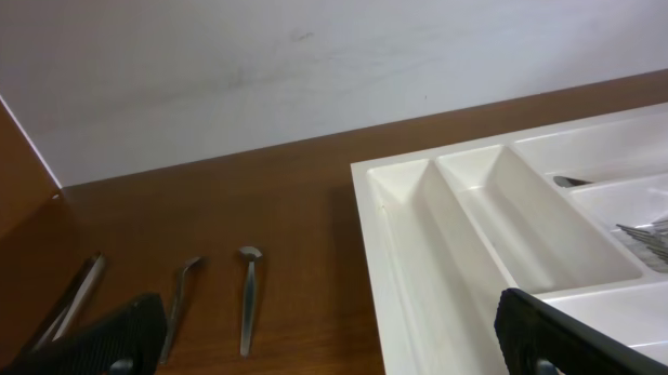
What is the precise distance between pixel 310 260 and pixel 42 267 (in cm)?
36.3

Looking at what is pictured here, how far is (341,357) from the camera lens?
0.873ft

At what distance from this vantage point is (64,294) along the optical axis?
377 millimetres

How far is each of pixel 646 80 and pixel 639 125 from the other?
10.74 inches

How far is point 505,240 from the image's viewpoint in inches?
13.13

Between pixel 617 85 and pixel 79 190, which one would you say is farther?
pixel 79 190

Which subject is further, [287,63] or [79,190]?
[79,190]

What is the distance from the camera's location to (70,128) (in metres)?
0.61

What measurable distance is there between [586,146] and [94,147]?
2.470 feet

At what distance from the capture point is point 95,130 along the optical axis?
61.1cm

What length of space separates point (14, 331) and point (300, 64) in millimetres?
487

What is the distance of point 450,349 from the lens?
0.26 meters

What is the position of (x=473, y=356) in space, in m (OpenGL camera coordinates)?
(0.100, -0.121, -0.251)

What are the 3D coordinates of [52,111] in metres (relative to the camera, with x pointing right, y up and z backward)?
(-0.482, 0.130, -0.594)

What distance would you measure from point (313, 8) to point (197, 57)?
0.20 m

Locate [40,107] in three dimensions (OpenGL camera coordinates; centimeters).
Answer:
(-49.8, 13.6, -59.0)

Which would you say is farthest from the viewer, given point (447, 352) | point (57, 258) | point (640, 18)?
point (640, 18)

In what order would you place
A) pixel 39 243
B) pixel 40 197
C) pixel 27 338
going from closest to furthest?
pixel 27 338 → pixel 39 243 → pixel 40 197

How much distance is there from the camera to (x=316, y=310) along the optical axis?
0.31 meters

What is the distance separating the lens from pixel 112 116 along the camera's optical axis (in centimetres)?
59.9

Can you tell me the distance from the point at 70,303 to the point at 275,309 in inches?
9.00

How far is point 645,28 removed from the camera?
1.799ft
